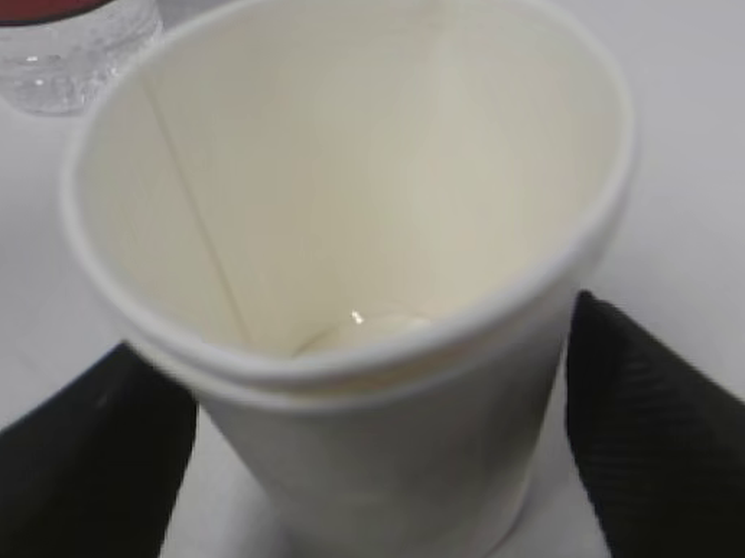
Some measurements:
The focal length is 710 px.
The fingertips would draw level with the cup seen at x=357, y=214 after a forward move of three centimetres.
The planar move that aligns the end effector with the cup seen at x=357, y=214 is zero centimetres to the left and one centimetre up.
